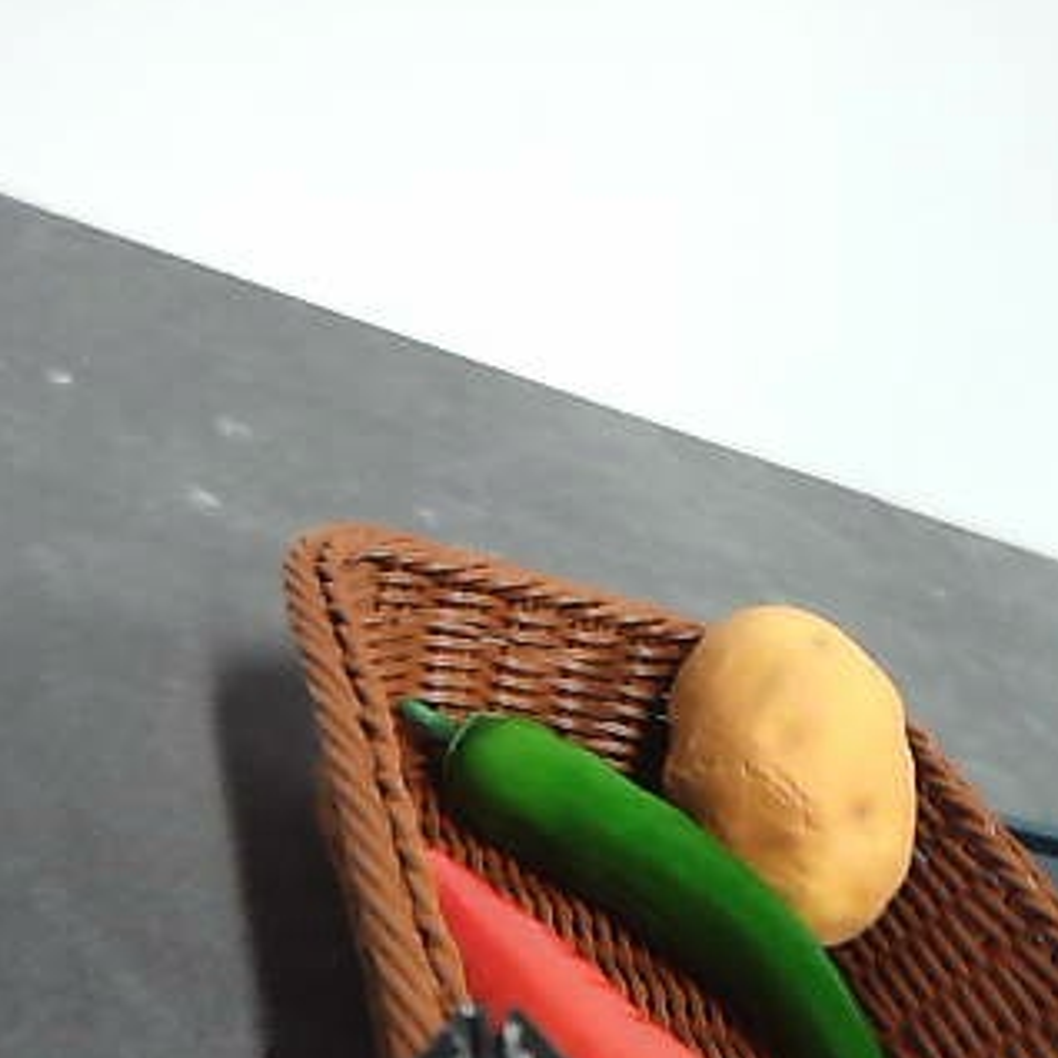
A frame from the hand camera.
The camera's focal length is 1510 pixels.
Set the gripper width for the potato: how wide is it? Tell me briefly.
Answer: The potato: about 7.5 centimetres.
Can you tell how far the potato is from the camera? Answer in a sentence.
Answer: It's roughly 36.4 centimetres from the lens.
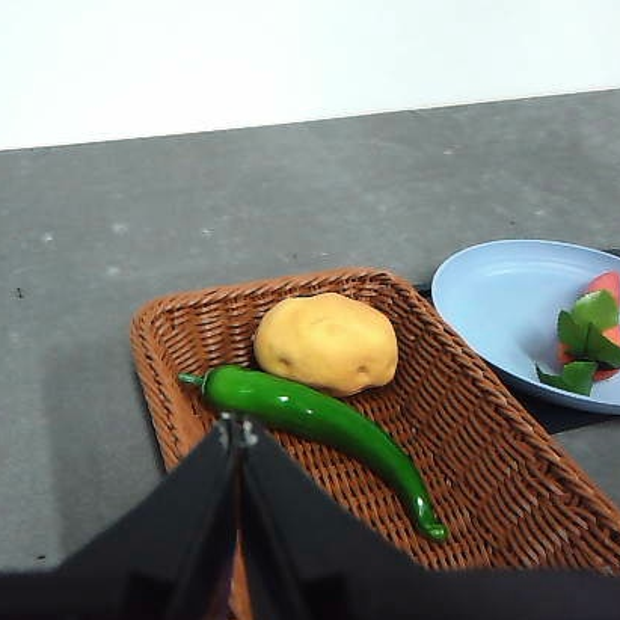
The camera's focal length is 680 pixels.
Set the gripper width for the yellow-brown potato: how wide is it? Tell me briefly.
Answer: The yellow-brown potato: about 6.0 centimetres.
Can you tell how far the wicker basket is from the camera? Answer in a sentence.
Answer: It's roughly 35.5 centimetres from the lens.
